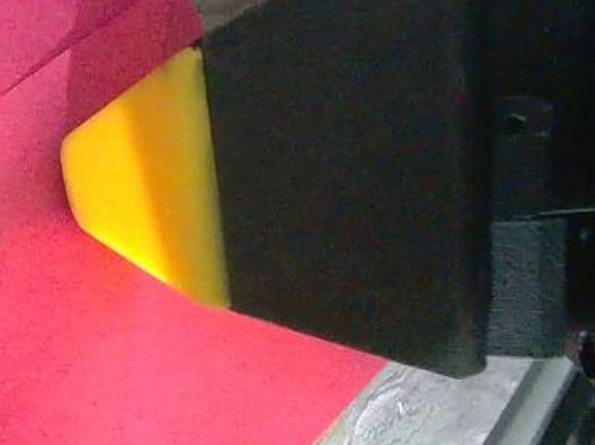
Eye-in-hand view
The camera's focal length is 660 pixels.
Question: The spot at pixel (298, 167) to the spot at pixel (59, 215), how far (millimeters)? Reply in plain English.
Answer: approx 50 mm

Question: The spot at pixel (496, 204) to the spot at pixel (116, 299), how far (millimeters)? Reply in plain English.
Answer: approx 70 mm

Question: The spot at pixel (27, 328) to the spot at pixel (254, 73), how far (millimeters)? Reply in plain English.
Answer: approx 61 mm

